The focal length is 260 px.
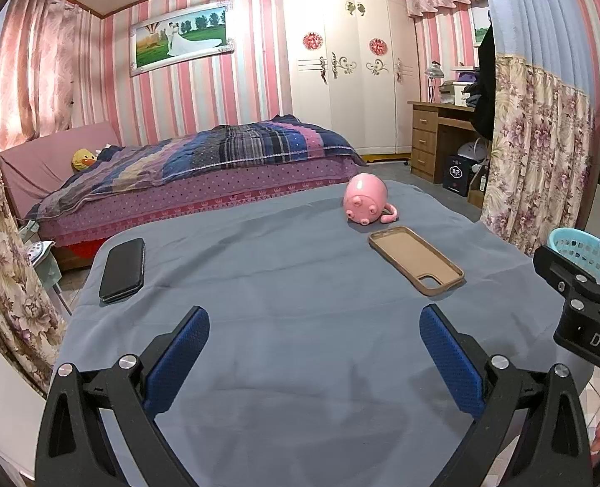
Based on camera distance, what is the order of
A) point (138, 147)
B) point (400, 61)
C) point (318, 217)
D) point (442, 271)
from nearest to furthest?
point (442, 271) → point (318, 217) → point (400, 61) → point (138, 147)

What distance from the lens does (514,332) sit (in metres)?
0.198

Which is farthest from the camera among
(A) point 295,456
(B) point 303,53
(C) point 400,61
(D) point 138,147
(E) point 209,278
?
(D) point 138,147

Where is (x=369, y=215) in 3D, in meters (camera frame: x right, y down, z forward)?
(0.118, -0.048, 0.423)

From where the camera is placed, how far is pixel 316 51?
2075mm

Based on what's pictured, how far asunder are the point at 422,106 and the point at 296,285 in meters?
2.321

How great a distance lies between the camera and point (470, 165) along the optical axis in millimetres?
1658

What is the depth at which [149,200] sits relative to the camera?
1.151 m

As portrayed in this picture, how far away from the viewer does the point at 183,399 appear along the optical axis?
0.612 feet

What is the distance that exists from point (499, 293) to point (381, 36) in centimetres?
303.9

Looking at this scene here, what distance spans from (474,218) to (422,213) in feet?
4.468

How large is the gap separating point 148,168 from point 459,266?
1.400 metres

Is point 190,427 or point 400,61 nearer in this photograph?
point 190,427

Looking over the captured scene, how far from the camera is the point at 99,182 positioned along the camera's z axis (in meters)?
1.125

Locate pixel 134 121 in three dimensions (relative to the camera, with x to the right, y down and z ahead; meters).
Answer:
(-2.088, -1.488, 2.464)

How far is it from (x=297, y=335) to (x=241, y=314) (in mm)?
72

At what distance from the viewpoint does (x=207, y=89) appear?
99.75 inches

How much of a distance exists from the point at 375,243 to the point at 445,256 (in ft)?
0.348

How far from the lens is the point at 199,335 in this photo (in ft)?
0.319

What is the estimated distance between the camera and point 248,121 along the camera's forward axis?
2846mm

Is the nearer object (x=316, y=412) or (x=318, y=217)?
(x=316, y=412)

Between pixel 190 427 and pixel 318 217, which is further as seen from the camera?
pixel 318 217

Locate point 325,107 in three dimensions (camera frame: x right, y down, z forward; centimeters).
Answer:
(25.3, -140.5, 238.9)
